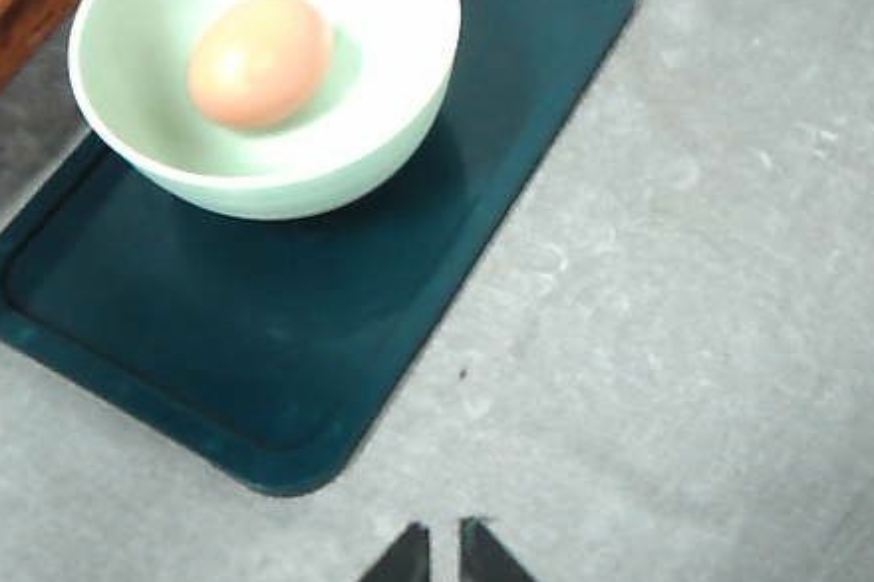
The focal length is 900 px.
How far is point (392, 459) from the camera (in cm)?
30.5
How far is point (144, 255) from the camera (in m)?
0.34
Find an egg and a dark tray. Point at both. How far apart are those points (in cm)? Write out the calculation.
Egg: pixel (259, 60), depth ~ 32.5 cm
Dark tray: pixel (259, 338), depth ~ 32.3 cm
Gap in the image plane ~ 10.1 cm
Depth gap = 32.5 - 32.3 = 0.2 cm
Straight-line distance = sqrt(gap in the image plane**2 + depth gap**2) = sqrt(10.1**2 + 0.2**2) = 10.1 cm
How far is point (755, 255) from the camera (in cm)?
33.0
